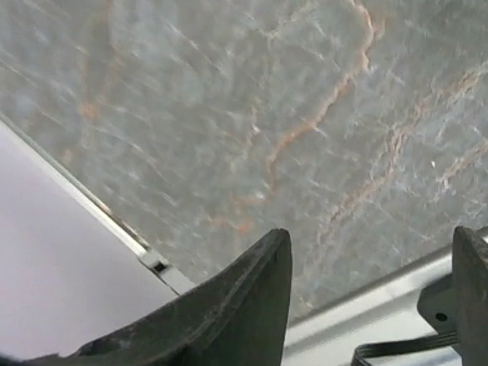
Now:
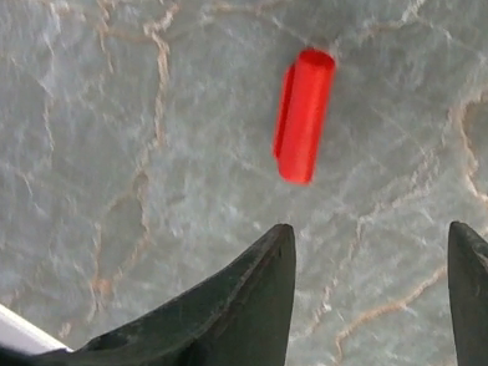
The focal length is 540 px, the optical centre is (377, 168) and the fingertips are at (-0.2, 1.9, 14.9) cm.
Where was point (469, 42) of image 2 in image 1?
out of view
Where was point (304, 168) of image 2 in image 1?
out of view
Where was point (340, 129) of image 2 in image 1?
out of view
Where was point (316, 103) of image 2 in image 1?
out of view
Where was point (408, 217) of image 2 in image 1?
[305, 31]
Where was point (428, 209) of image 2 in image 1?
[320, 22]
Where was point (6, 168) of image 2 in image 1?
out of view
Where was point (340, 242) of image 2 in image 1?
[257, 59]
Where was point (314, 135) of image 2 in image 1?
out of view
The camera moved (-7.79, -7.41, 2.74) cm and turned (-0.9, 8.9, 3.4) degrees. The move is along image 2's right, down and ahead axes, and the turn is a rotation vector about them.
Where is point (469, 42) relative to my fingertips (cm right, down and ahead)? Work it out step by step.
In image 1: out of view, so can't triangulate
Depth ≈ 15.0 cm
Right of the camera = (x - centre x) * depth / focal length = (469 - 377) * 15.0 / 540 = 2.6 cm
Down from the camera = (y - centre y) * depth / focal length = (42 - 168) * 15.0 / 540 = -3.5 cm
From the fingertips = (right, down, depth) - fingertips = (2.6, -3.5, 15.0) - (-0.2, 1.9, 14.9) = (2.8, -5.4, 0.1) cm
Between the fingers? no
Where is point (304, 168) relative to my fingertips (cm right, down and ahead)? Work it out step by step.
In image 1: out of view, so can't triangulate
Depth ≈ 17.1 cm
Right of the camera = (x - centre x) * depth / focal length = (304 - 377) * 17.1 / 540 = -2.3 cm
Down from the camera = (y - centre y) * depth / focal length = (168 - 168) * 17.1 / 540 = 0.0 cm
From the fingertips = (right, down, depth) - fingertips = (-2.3, 0.0, 17.1) - (-0.2, 1.9, 14.9) = (-2.1, -1.9, 2.2) cm
Between the fingers? no
